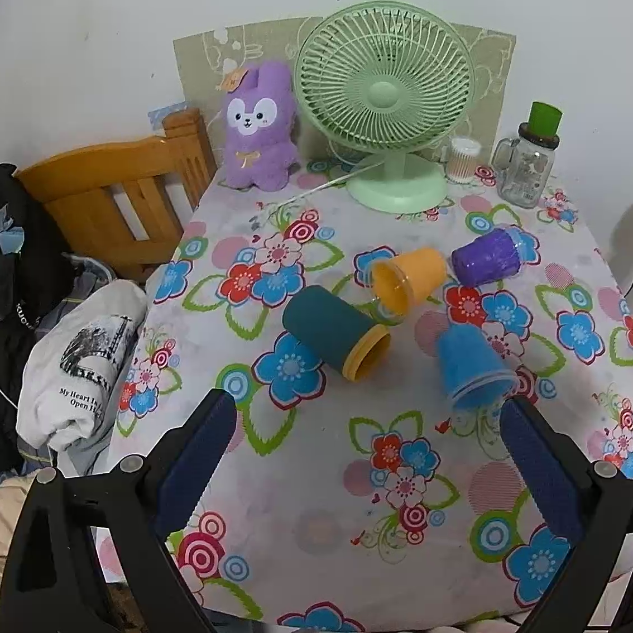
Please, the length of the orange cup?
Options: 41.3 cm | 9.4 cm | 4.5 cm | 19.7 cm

9.4 cm

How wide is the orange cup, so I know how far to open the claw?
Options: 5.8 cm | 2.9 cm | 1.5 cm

5.8 cm

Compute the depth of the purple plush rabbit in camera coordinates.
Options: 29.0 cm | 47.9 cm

47.9 cm

